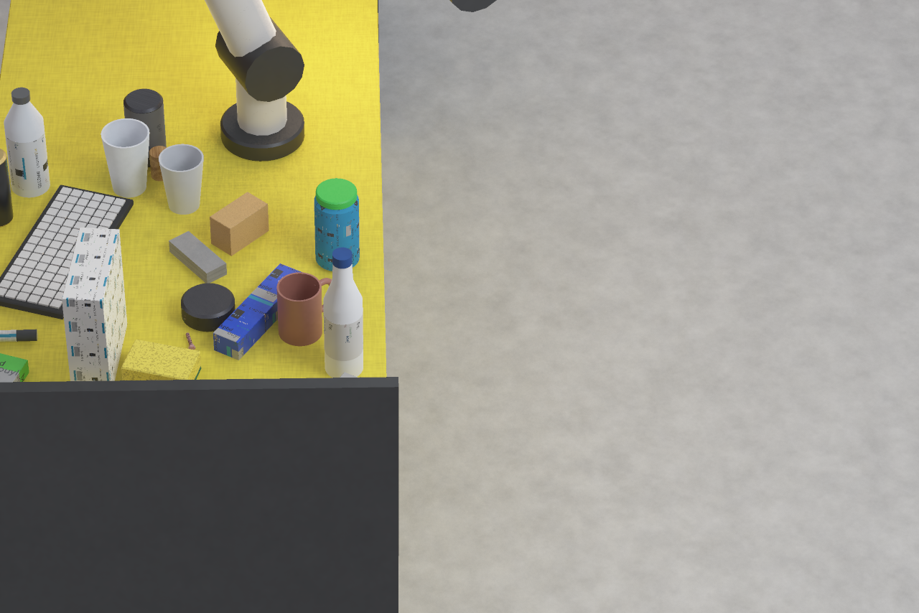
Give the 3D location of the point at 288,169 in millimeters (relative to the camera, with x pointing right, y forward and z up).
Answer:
(-288, 4777, 230)

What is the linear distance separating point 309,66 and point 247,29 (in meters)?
0.377

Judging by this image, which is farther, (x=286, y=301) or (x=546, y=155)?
(x=546, y=155)

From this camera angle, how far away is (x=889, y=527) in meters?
5.311

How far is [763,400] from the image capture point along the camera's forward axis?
5568 mm

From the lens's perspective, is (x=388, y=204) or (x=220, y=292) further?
(x=388, y=204)

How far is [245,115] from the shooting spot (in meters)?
4.770

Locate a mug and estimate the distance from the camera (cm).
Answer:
(300,308), 439.5 cm

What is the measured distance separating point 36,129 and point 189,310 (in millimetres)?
435

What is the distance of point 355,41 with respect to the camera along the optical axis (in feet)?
16.577

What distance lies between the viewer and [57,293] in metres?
4.506

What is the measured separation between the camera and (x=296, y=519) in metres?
3.962

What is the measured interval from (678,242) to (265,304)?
5.426 feet

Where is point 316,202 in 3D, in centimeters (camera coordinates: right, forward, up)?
(-22.8, 451.2, 16.5)

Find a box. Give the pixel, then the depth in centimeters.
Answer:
(95, 306), 423.2 centimeters

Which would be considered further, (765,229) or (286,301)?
(765,229)

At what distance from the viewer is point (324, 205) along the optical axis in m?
4.493

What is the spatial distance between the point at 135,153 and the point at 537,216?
150.6cm

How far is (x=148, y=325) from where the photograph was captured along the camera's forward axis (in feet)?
14.692
